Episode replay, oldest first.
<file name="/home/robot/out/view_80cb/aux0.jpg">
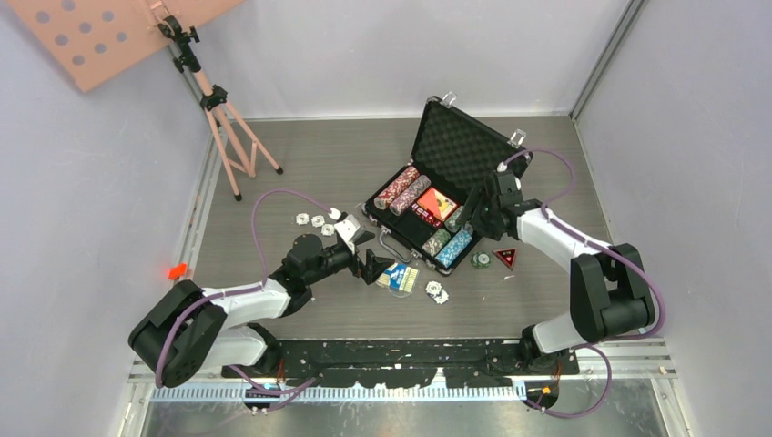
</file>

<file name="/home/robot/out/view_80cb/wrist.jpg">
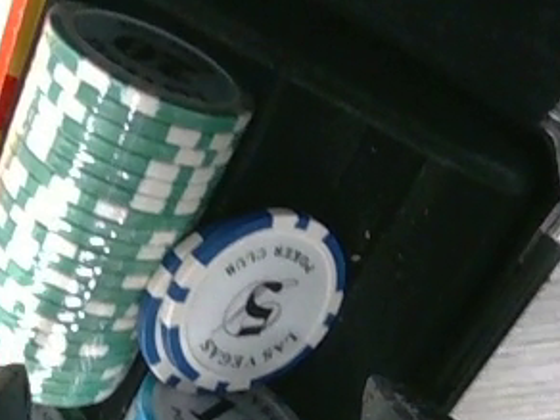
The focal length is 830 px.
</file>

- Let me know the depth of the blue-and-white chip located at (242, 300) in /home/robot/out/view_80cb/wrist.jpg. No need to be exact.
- Approximately 160mm
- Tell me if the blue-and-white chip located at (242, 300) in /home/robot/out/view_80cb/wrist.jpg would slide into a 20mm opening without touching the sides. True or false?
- False
